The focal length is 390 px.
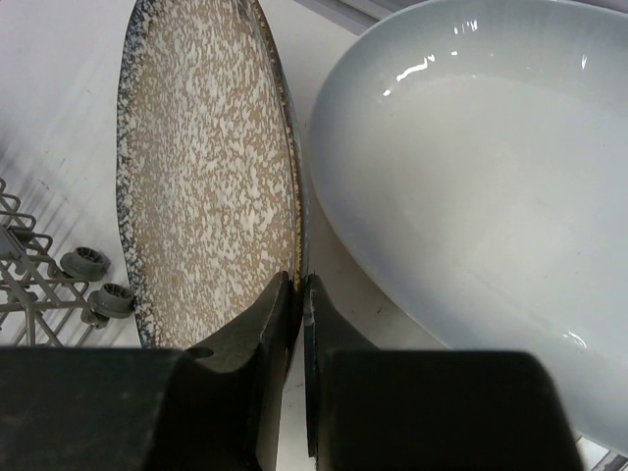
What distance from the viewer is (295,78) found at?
0.302 meters

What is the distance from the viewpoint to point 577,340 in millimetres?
214

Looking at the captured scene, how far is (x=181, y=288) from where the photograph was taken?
0.253 m

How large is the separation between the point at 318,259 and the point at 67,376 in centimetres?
24.7

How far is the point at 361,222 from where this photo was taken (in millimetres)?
248

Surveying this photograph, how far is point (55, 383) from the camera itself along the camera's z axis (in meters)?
0.032

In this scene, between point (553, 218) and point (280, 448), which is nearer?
point (553, 218)

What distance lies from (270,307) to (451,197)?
17.9cm

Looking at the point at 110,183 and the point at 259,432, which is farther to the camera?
the point at 110,183

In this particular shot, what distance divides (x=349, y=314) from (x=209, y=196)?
12.4 cm

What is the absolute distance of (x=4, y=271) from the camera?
256 millimetres

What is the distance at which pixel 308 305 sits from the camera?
116mm

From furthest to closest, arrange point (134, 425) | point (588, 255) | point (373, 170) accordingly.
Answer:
point (373, 170), point (588, 255), point (134, 425)

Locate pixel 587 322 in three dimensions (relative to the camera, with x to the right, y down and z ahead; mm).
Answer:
(154, 46, 214)

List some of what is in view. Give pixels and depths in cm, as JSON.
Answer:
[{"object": "big white oval plate", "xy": [472, 186], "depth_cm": 24.3}, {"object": "speckled plate", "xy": [206, 167], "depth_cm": 21.3}]

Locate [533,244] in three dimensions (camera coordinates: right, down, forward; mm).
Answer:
(131, 2, 228)

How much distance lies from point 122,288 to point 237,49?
0.786 feet

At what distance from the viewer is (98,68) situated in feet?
1.244
